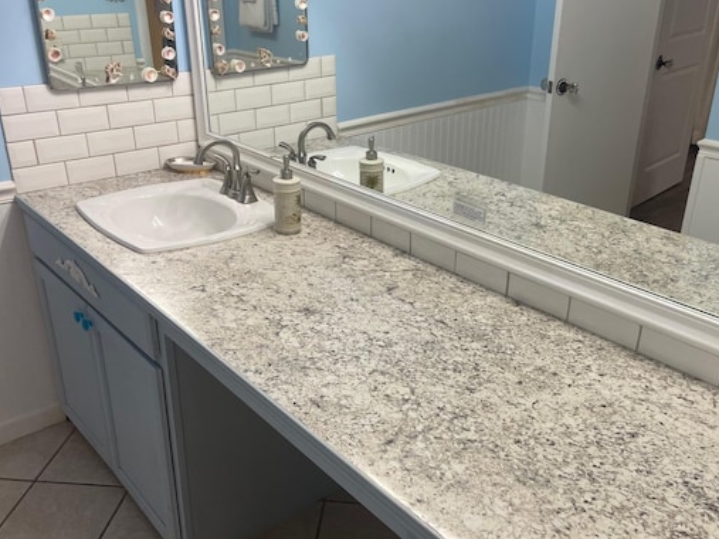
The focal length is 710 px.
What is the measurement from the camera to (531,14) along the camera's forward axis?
4.37 feet

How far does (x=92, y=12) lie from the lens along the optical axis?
2.11 meters

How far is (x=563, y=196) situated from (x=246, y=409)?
93cm

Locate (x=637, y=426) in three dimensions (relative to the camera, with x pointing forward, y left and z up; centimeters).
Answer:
(109, -43, -24)

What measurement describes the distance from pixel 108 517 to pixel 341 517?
0.68 meters

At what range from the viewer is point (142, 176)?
91.2 inches

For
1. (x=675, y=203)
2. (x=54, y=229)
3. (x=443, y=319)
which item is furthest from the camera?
(x=54, y=229)

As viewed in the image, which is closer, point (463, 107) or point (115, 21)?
point (463, 107)

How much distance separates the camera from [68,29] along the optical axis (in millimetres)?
2067

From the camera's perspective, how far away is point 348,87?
1.88 m

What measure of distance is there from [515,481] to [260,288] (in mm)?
772

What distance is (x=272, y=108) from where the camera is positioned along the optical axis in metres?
2.17

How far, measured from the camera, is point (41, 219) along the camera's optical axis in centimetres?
199

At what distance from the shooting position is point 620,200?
1.27 metres

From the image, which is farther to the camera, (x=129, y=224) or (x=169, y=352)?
(x=129, y=224)

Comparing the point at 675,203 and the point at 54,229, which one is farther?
the point at 54,229

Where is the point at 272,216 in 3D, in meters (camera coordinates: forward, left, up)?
(1.98, 0.24, 0.15)

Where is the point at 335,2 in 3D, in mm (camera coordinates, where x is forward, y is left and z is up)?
(1886, 63, 705)

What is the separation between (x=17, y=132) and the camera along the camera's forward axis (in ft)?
6.82

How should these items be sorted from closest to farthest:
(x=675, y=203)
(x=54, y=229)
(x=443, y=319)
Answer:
(x=675, y=203) → (x=443, y=319) → (x=54, y=229)

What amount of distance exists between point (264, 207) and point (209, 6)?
0.70 metres

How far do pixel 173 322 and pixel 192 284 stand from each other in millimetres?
177

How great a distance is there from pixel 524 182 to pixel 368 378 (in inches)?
21.1
